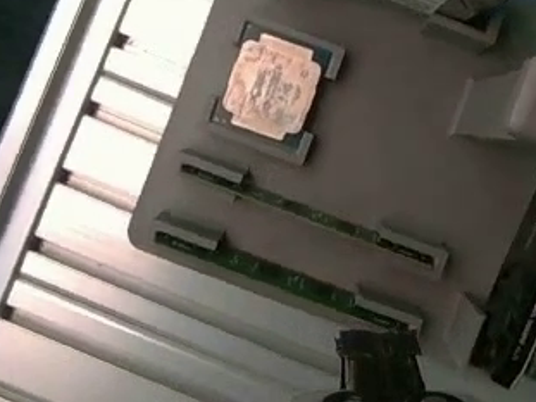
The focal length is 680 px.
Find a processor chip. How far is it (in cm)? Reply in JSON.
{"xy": [276, 73], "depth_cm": 34.7}
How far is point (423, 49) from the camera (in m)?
0.363
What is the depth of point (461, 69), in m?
0.363
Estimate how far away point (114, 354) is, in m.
0.367
